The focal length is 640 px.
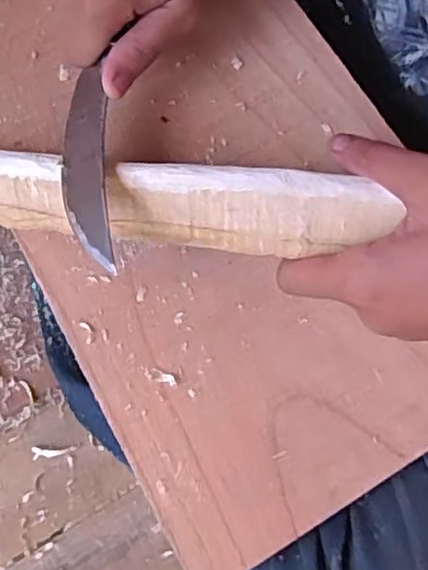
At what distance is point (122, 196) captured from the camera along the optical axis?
0.30 metres

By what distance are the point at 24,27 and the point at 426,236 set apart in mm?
245

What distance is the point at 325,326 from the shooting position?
0.33m

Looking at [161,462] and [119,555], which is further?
[119,555]

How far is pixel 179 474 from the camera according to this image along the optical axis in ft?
1.03

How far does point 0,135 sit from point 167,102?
94 millimetres

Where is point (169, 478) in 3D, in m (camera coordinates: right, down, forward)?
(-0.022, 0.087, 0.314)

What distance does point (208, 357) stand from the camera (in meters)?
0.33

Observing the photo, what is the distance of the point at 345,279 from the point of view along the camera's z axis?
0.943 feet

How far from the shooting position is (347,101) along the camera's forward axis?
35.2 cm

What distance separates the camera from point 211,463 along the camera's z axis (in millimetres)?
318

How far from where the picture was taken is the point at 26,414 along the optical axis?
1.731 feet

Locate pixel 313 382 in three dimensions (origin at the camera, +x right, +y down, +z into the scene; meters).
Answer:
(0.047, 0.045, 0.327)

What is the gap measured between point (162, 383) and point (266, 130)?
0.14m

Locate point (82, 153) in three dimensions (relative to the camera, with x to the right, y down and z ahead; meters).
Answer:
(-0.063, -0.063, 0.295)

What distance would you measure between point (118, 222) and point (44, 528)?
0.31 m

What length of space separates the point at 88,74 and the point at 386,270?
168 mm

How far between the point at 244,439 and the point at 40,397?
262mm

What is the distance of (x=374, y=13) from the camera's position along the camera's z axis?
383 mm
